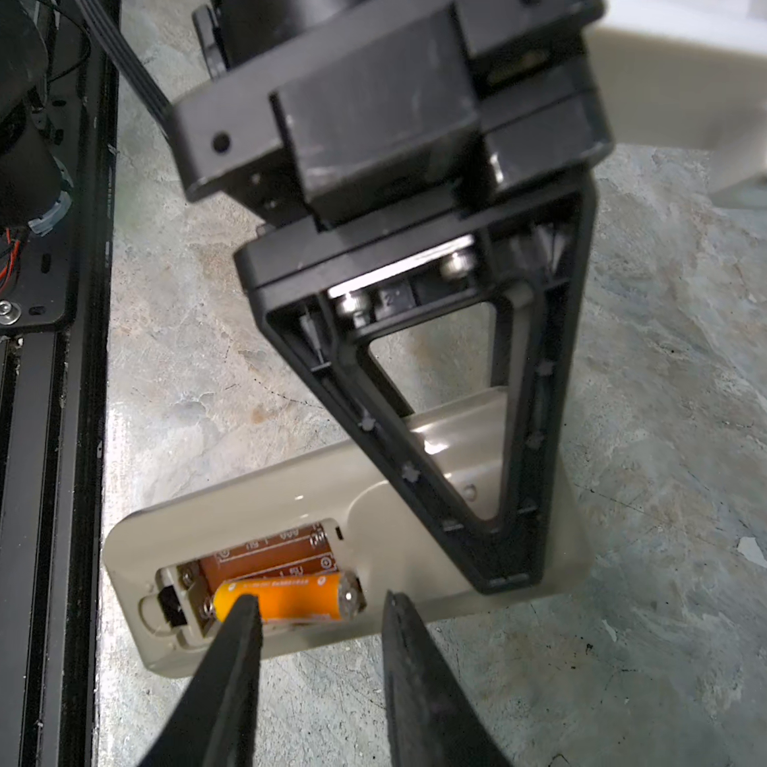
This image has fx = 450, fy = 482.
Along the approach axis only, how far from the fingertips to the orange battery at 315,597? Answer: 0.6in
